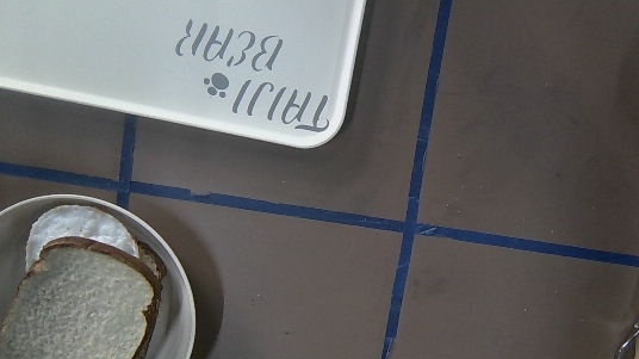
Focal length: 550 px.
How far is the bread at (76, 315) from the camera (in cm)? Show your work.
Actual span ≈ 10.7 cm
Edge pixels: (18, 290), (146, 347)
Span in pixels = √((146 - 18)² + (347 - 290)²) = 140 px
Depth = focal length · actual span / span in pixels = 550 · 10.7 / 140 = 42.0 cm
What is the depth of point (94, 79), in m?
0.450
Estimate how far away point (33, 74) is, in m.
0.446
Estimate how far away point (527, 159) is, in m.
0.486
